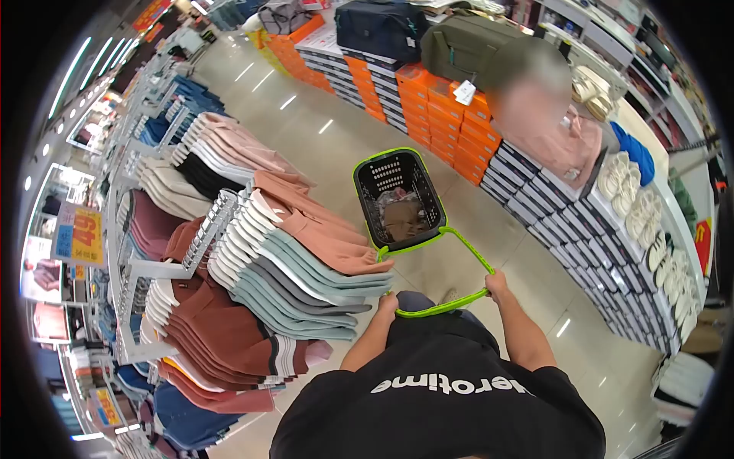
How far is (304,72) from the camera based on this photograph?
1.83 meters

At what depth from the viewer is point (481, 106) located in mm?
785

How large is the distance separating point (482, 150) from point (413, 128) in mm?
601

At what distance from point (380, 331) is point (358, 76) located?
1479 millimetres

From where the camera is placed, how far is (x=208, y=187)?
0.69 metres

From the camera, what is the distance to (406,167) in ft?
4.64

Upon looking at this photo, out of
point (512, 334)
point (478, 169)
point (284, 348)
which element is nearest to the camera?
point (512, 334)

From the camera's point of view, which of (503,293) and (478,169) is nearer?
(503,293)

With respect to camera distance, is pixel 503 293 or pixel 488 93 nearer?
pixel 503 293

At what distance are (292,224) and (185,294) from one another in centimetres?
29.9

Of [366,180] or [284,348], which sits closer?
[284,348]

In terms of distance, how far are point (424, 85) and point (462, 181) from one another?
29.27 inches

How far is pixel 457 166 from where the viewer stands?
1.44m

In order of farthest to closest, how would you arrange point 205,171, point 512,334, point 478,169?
point 478,169 > point 205,171 > point 512,334

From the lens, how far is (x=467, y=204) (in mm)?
1535

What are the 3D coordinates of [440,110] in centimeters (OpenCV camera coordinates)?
(31.7, -68.8, 103.0)

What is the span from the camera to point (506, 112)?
27.85 inches

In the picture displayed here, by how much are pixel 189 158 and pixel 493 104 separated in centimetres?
121.8

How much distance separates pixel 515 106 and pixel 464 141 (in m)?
0.45

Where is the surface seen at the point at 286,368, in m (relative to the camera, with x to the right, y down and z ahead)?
(-0.234, 0.317, 0.507)

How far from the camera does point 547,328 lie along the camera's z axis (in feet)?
3.96

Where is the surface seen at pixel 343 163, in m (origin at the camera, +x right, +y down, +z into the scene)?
(-0.283, -0.668, 1.838)

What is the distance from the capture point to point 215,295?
1.433ft
